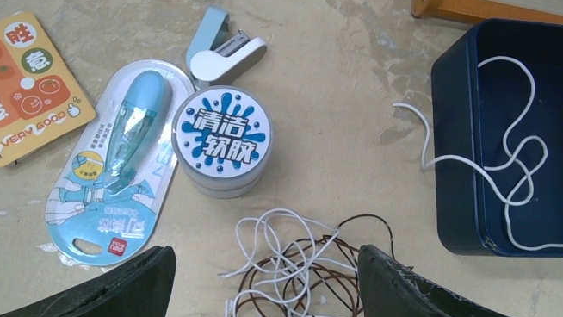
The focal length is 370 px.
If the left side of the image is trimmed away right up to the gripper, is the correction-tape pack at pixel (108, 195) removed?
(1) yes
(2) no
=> (1)
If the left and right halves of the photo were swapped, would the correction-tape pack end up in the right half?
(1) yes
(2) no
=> (1)
